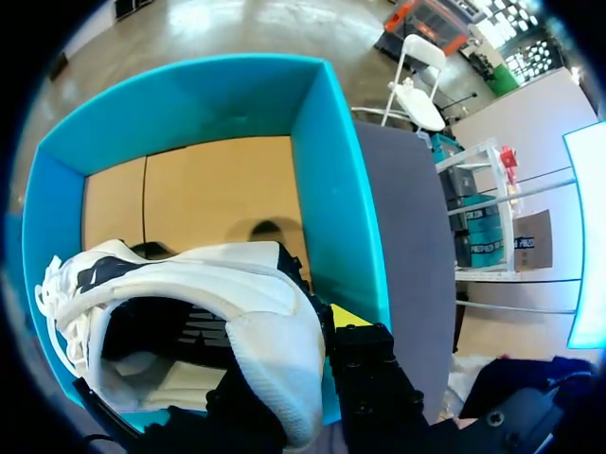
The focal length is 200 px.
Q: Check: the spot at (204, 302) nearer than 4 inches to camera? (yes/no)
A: Yes
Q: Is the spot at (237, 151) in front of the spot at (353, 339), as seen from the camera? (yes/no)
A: No
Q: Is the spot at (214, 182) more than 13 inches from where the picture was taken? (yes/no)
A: No
